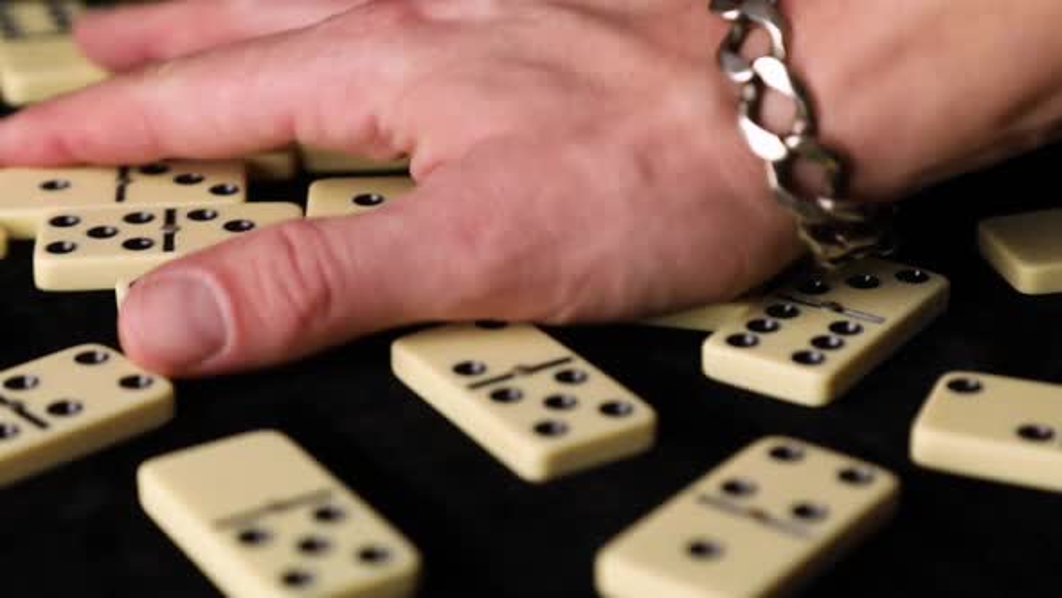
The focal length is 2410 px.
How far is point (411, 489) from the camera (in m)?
0.344
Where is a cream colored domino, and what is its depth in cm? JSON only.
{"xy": [524, 397], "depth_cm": 35.7}
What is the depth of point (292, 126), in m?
0.419
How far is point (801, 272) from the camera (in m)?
0.400
